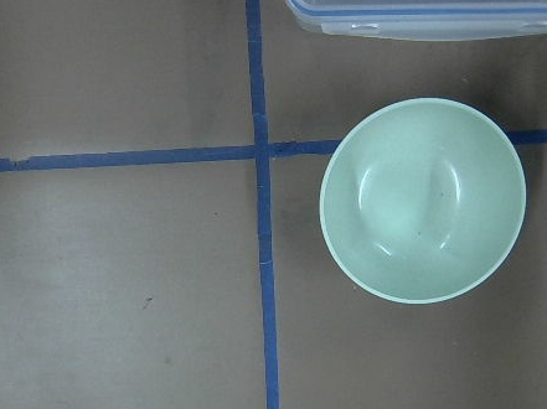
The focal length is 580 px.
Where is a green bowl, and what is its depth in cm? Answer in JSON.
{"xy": [424, 186], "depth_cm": 42.6}
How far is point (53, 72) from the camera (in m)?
0.42
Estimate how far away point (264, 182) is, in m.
0.43
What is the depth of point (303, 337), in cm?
45.8
